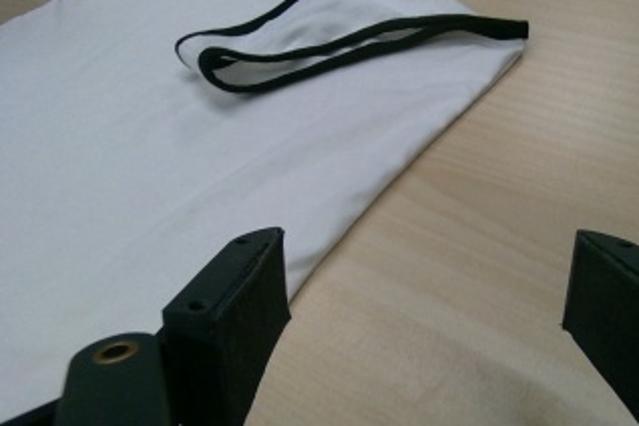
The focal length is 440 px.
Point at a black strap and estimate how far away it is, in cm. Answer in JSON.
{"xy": [418, 29], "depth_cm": 24.3}
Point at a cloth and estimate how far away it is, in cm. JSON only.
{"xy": [127, 163], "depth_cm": 21.2}
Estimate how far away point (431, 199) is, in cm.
18.0
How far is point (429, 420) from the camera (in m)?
0.131
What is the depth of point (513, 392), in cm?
13.3
